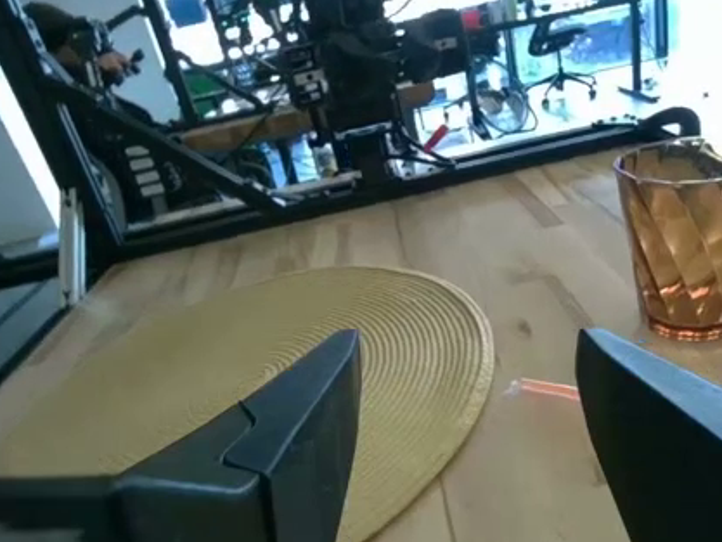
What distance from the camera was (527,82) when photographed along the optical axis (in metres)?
4.097

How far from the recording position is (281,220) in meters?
0.750

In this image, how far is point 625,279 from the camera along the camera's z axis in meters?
0.424

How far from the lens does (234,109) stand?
1890 mm

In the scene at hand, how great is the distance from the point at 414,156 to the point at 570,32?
386.1cm

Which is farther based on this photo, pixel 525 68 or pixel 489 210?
pixel 525 68

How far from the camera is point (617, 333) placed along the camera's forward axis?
0.368 m

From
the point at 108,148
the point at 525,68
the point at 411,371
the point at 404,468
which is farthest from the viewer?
the point at 525,68

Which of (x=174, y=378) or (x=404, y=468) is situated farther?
(x=174, y=378)

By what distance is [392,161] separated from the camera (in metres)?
0.753

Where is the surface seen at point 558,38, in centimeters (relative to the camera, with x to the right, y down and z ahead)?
(145.0, -170.6, 396.7)

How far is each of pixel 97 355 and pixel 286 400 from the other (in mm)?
511

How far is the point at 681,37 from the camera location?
393.2cm

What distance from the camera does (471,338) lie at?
402 millimetres

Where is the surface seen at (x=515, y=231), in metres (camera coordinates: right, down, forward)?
(0.157, -0.040, 0.557)

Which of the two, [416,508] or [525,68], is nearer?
[416,508]

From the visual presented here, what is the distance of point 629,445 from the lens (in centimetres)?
8.6

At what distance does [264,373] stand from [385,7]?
1.166ft

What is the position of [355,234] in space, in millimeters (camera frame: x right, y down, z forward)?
(-4, -42, 660)

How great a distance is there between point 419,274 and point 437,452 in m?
0.228

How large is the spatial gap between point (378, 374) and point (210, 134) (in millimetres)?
1457

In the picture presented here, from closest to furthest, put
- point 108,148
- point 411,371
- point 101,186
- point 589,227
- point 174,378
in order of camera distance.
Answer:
point 411,371, point 174,378, point 589,227, point 101,186, point 108,148

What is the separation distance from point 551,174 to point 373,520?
1.728 feet
